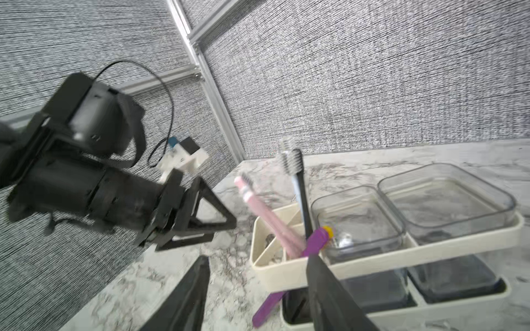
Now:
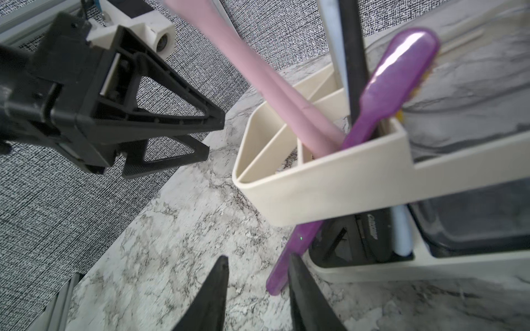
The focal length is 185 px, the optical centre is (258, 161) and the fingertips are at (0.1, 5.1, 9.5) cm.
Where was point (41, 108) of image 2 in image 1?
[166, 221]
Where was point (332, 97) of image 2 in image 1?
[298, 226]
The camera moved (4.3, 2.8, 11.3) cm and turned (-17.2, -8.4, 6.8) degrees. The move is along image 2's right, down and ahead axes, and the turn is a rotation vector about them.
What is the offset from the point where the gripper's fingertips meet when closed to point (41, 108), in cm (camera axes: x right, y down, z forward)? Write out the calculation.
Same point in image 1: (166, 221)
Lens distortion: small
Corrected for the turn = (166, 221) rotated by (17.2, 8.4, -6.8) degrees = (205, 170)
Disparity in x = 205 - 41 = 164 px
Pixels from centre = 205 - 258 = -53 px
Depth = (focal length * move right - pixels from centre * move ahead) / disparity = (185 * 4.3 - (-53) * 11.3) / 164 = (795.5 - (-598.9)) / 164 = 1394.4 / 164 = 8.5 cm
Right of the camera = (x - centre x) * depth / focal length = (41 - 258) * 8.5 / 185 = -10.0 cm
Down from the camera = (y - centre y) * depth / focal length = (108 - 161) * 8.5 / 185 = -2.4 cm
From the fingertips = (right, down, depth) - fingertips = (-10.0, -2.4, 8.5) - (0.1, 5.1, 9.5) = (-10.1, -7.5, -1.0) cm
Would the fingertips close on that exact spot? no
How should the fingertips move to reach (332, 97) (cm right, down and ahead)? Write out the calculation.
Same point in image 1: (298, 226)
Lens distortion: small, but non-square pixels can throw off triangulation
Estimated depth ≈ 9.7 cm
Right of the camera ≈ 3.9 cm
Down from the camera ≈ -3.1 cm
From the fingertips = (right, down, depth) - fingertips = (3.9, -3.1, 9.7) - (0.1, 5.1, 9.5) = (3.8, -8.2, 0.2) cm
Would the fingertips close on that exact spot? no
